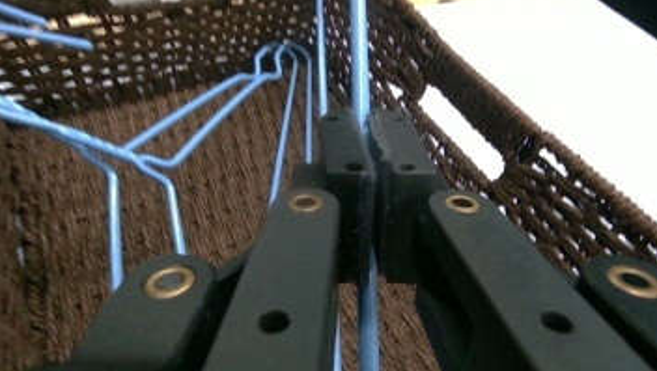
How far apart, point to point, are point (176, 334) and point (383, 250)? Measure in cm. Estimated: 5.2 cm.
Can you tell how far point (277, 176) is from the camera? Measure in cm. 29.3 cm or so.
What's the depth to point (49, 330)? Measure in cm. 21.2 cm.
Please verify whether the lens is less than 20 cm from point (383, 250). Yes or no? yes
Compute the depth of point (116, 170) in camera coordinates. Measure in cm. 27.5 cm or so.
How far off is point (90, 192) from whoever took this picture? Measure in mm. Looks like 262 mm.
